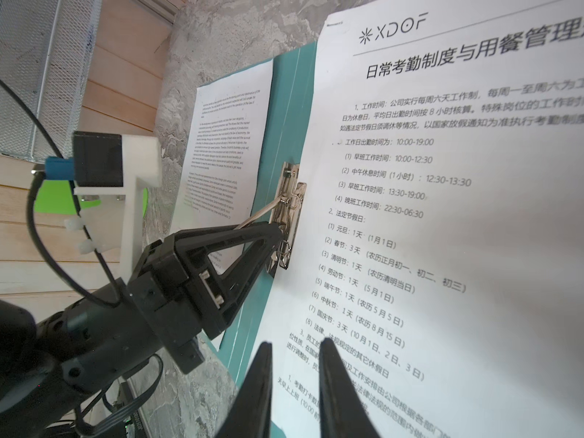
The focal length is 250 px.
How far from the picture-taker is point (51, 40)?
39.7 centimetres

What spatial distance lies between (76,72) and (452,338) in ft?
2.084

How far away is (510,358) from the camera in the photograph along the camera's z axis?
10.9 cm

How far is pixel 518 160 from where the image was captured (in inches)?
4.47

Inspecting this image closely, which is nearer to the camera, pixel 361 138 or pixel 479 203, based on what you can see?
pixel 479 203

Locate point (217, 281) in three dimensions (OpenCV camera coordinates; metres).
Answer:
(-0.052, 0.040, 0.169)

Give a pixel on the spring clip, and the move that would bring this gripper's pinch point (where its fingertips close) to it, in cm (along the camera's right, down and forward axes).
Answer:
(289, 212), offset (0.0, -5.4, 11.4)

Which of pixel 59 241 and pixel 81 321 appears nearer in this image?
pixel 81 321

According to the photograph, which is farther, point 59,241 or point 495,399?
point 59,241

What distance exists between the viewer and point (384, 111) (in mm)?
162

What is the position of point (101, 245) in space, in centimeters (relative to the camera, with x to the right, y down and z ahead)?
(-12.3, 1.6, 15.7)

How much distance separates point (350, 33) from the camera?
0.186m

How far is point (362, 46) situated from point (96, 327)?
9.79 inches

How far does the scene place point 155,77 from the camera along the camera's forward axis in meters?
0.605

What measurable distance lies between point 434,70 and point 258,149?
16.7 cm

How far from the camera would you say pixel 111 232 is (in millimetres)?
157

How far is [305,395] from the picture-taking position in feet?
0.585
